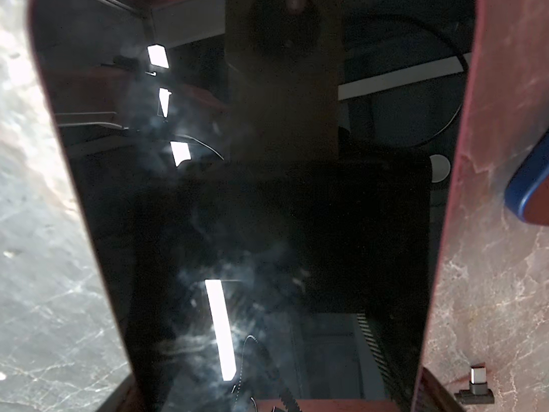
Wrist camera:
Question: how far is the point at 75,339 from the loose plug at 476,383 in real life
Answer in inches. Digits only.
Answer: 8.1

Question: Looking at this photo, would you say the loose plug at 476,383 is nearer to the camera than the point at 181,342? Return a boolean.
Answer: false

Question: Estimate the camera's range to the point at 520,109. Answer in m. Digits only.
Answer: 0.091

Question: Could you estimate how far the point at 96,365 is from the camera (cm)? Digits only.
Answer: 12.4

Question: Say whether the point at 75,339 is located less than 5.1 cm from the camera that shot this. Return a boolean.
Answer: false

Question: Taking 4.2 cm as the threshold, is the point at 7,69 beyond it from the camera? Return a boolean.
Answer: true

